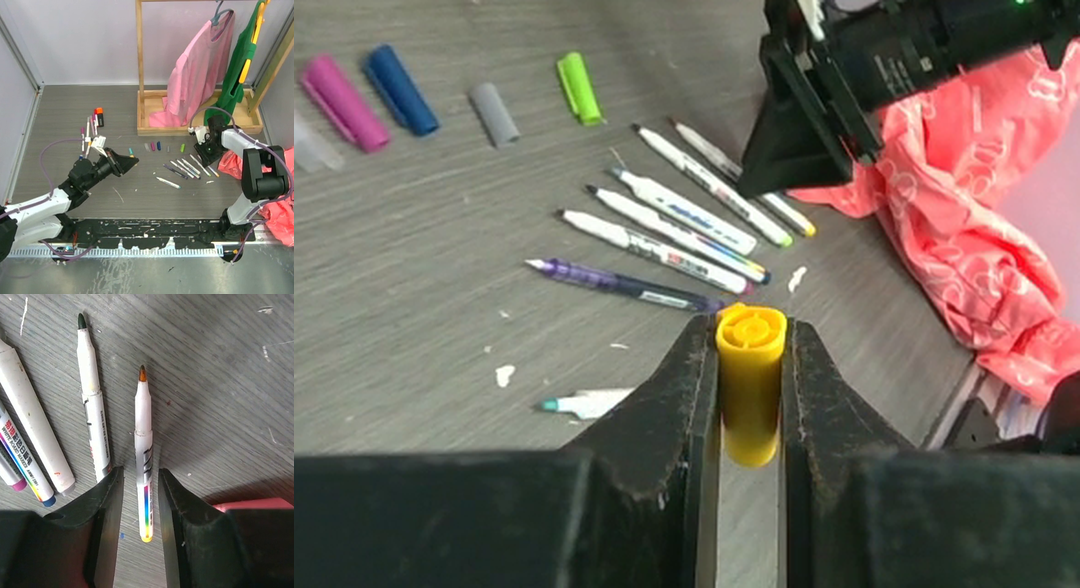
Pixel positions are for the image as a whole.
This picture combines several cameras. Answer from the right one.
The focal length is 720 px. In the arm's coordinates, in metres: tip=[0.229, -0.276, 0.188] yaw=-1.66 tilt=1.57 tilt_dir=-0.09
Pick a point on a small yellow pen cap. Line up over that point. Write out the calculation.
Small yellow pen cap: at (750, 384)
Where the gripper would land: (393, 529)
Offset right in the picture ≈ -0.010 m (measured parallel to the ground, though from here the point appears right of the landing spot)
Offset up in the picture ≈ -0.021 m (measured parallel to the ground, though from here the point appears above the landing spot)
Picture right, in the arm's axes = (cos(yaw), sin(yaw)) = (cos(-1.66), sin(-1.66)) = (-0.089, -0.996)
Picture up, in the arm's axes = (-sin(yaw), cos(yaw)) = (0.996, -0.089)
Move = offset right × picture right + offset up × picture up = -0.010 × (-0.089, -0.996) + (-0.021) × (0.996, -0.089) = (-0.020, 0.012) m
New position = tip + move = (0.229, -0.276) + (-0.020, 0.012) = (0.209, -0.264) m
Length of the move = √((-0.020)² + 0.012²) = 0.023 m
Lined up before moving (within 0.02 m)? 0.023 ≥ 0.02, so no
